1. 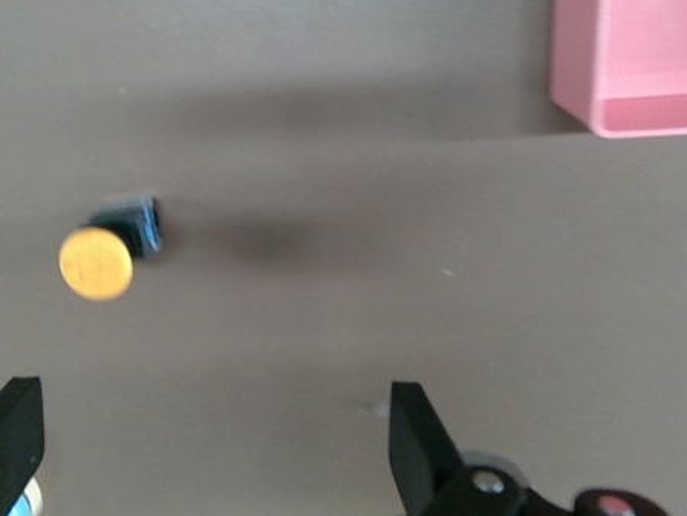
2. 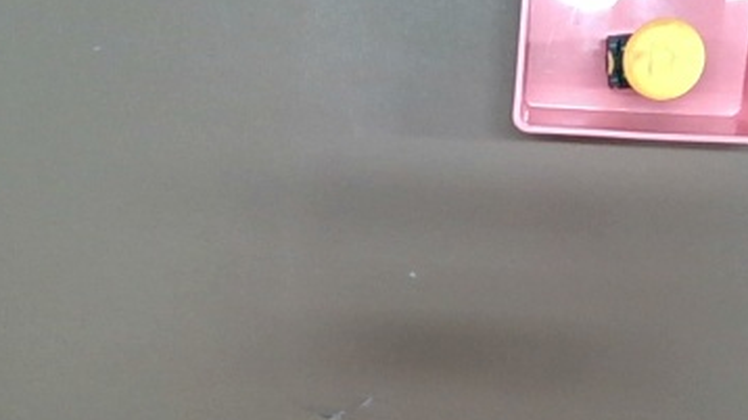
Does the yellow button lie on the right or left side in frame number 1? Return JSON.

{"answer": "left"}

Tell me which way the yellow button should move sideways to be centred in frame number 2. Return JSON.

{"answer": "left"}

